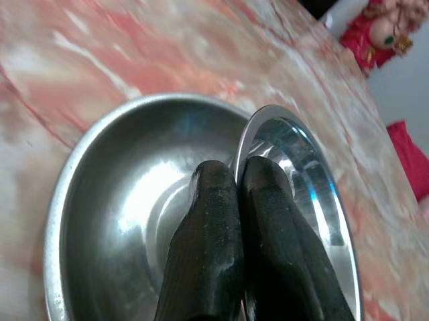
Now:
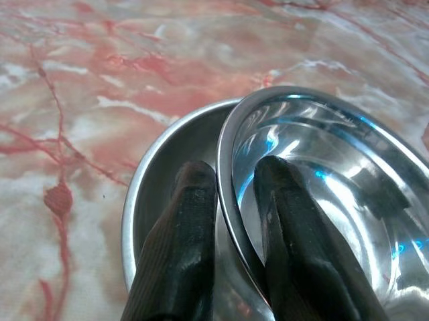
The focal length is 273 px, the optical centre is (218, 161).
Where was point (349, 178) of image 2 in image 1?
hidden
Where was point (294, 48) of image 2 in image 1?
[262, 70]
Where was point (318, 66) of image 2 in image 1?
[276, 94]
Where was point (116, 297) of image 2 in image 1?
[12, 261]
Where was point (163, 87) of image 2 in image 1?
[131, 53]
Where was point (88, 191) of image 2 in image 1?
[12, 132]
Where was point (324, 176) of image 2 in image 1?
hidden
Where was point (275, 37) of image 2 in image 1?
[248, 52]
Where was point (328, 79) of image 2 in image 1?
hidden
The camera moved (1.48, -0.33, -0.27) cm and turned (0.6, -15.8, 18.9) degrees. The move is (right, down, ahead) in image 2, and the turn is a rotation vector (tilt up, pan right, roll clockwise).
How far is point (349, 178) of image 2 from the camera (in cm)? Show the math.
In image 1: hidden, so can't triangulate
Depth by eye ≈ 16.5 cm
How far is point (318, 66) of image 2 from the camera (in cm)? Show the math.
In image 1: (276, 94)
Lens distortion: small
With the camera's turn undone = (276, 94) rotated by (-0.6, 15.8, -18.9) degrees = (332, 62)
Parallax in x = 332 - 318 = 14 px
Pixels from centre = 332 - 218 = 114 px
Depth = (focal length · move right - pixels from centre · move ahead) / parallax = (273 · 1.48 - 114 · (-0.27)) / 14 = (404.04 - (-30.78)) / 14 = 434.82 / 14 = 31.1 cm
